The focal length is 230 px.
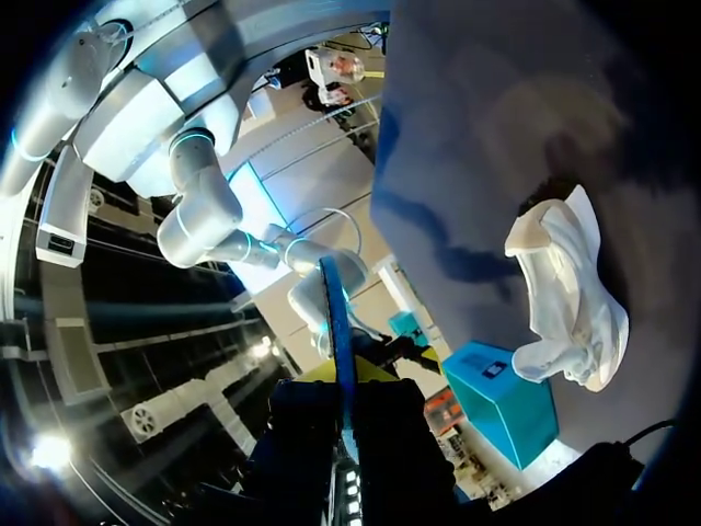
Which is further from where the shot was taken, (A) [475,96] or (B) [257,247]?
(B) [257,247]

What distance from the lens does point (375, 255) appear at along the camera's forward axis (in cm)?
226.0

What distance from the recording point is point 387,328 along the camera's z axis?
2272mm

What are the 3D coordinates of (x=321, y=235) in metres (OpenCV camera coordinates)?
(-0.260, -0.325, 2.217)

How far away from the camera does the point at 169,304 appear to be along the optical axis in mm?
3859

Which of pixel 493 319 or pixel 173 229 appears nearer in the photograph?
pixel 173 229

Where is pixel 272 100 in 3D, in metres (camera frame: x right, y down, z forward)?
(-0.916, -2.023, 2.135)

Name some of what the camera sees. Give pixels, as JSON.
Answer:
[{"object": "insole", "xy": [340, 317]}, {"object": "shoe", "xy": [570, 289]}]

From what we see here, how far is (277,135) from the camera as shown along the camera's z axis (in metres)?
2.278

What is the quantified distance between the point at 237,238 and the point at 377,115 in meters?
1.865

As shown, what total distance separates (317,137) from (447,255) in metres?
2.348

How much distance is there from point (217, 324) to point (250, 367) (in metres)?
1.427

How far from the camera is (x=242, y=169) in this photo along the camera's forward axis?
62.49 inches

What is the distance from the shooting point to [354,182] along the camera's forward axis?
7.653 ft

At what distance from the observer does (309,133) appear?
229.9 cm

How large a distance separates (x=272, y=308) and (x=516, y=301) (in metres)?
2.136

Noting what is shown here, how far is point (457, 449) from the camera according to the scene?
16.956 ft

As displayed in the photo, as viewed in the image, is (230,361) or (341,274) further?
(230,361)
